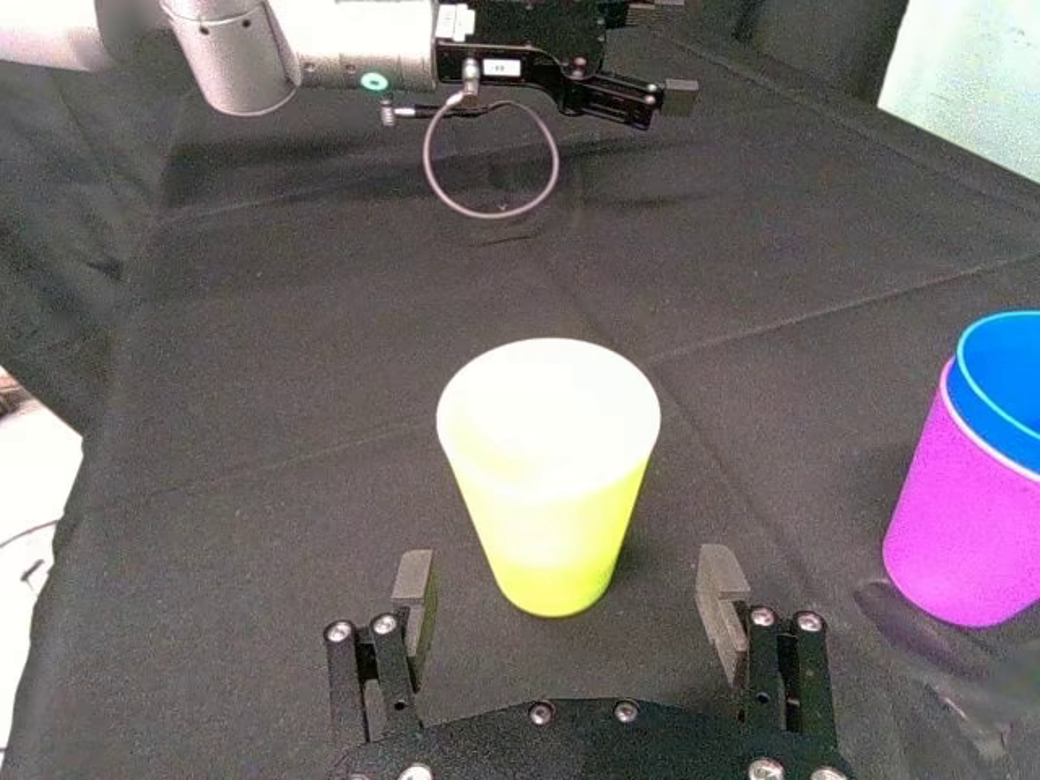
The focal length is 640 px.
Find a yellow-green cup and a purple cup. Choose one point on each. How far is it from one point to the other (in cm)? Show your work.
Yellow-green cup: at (550, 468), depth ≈ 21.3 cm
Purple cup: at (970, 517), depth ≈ 18.2 cm
Gap across the image ≈ 12.0 cm
Depth gap = 21.3 - 18.2 = 3.1 cm
Total distance = sqrt(gap across the image^2 + depth gap^2) = sqrt(12.0^2 + 3.1^2) = 12.4 cm
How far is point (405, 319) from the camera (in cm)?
35.6
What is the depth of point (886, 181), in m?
0.452
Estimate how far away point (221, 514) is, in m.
0.264
